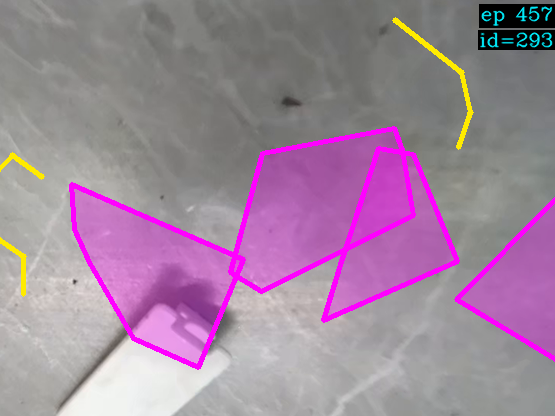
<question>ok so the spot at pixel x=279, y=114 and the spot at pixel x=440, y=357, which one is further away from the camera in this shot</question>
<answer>the spot at pixel x=440, y=357</answer>
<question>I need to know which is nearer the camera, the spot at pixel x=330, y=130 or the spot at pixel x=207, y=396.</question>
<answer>the spot at pixel x=330, y=130</answer>
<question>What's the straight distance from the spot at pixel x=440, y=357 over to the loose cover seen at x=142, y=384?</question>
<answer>about 8.0 centimetres</answer>
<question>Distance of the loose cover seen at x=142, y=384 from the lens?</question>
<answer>about 13.4 centimetres</answer>
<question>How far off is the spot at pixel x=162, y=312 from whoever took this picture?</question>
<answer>about 12.4 centimetres</answer>
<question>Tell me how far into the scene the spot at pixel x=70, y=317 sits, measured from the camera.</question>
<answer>about 13.5 centimetres</answer>
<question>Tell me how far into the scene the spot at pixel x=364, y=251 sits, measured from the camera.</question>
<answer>about 13.2 centimetres</answer>
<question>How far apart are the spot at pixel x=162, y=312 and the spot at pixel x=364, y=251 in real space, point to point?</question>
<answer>about 5.2 centimetres</answer>
